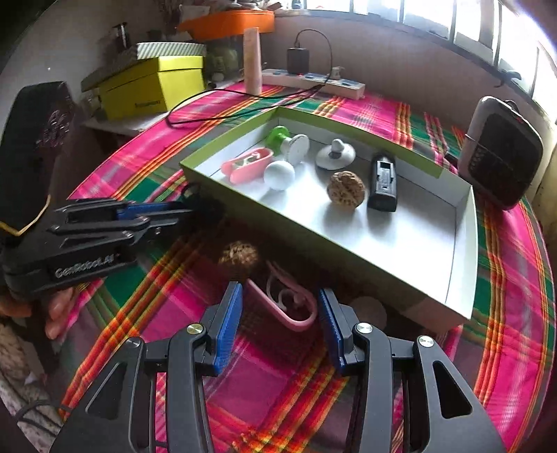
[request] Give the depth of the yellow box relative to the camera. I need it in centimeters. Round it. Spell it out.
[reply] Thirty-one centimetres.
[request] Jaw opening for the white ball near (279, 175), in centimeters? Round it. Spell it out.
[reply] Three centimetres.
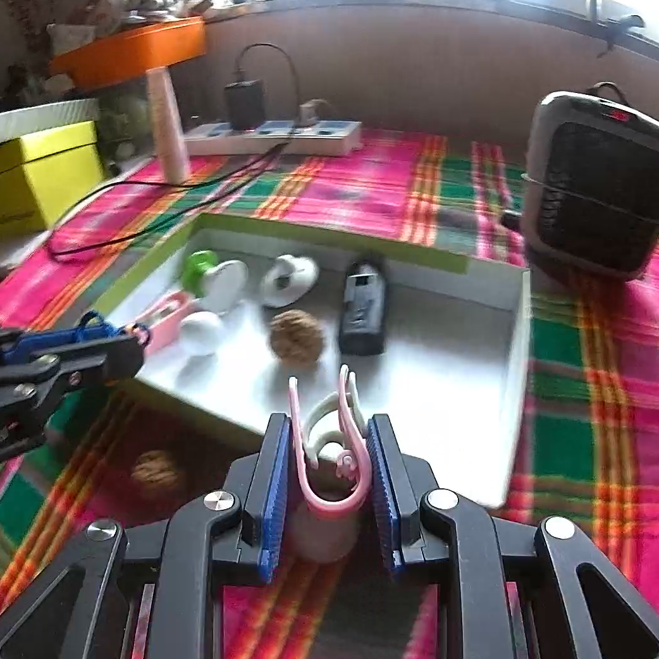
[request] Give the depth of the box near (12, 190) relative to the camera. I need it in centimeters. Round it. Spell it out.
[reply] Thirty-five centimetres.
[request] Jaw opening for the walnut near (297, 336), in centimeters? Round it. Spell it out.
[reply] Three centimetres.
